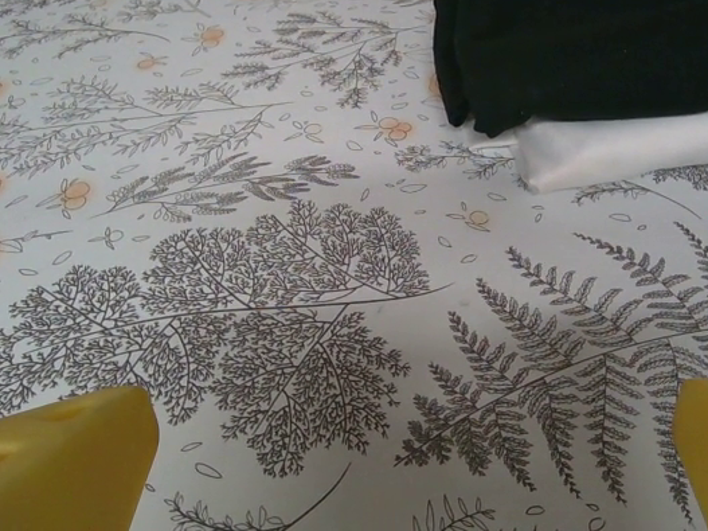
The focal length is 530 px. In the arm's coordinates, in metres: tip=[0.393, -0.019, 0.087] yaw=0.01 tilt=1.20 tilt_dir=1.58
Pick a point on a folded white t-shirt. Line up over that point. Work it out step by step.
Folded white t-shirt: at (661, 148)
Going straight down, the gripper lands at: (417, 513)
Gap right in the image: about 0.106 m
Gap up in the image: about 0.130 m
Image right, in the arm's axes = (cos(yaw), sin(yaw)) = (cos(0.01), sin(0.01)) = (1.000, 0.010)
Image up, in the arm's axes = (-sin(yaw), cos(yaw)) = (-0.010, 1.000)
Move = gap right * image right + gap up * image up = 0.106 * (1.000, 0.010) + 0.130 * (-0.010, 1.000) = (0.105, 0.131) m
Goal = tip + move = (0.393, -0.019) + (0.105, 0.131) = (0.498, 0.112) m
Distance to move = sqrt(0.105^2 + 0.131^2) = 0.168 m
Already lined up (within 0.02 m)? 0.168 >= 0.02, so no
